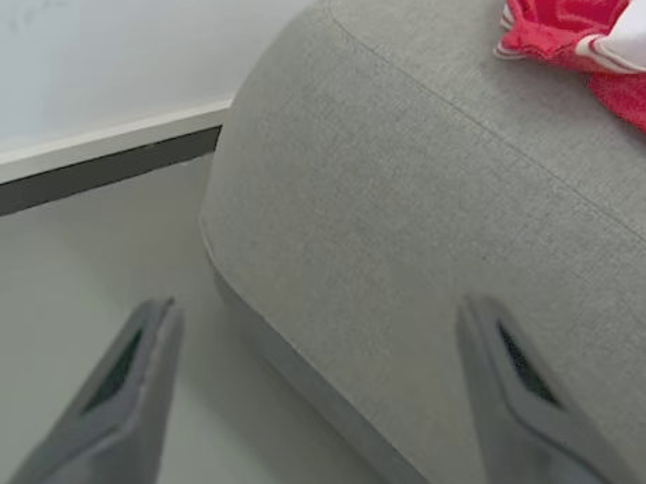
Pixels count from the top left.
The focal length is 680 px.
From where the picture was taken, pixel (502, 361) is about 3.5 inches away.
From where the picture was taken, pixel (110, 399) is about 3.4 inches away.
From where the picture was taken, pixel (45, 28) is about 22.9 inches away.
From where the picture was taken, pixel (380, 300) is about 17.3 inches away.
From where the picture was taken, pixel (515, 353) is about 3.6 inches away.
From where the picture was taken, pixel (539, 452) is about 3.0 inches away.
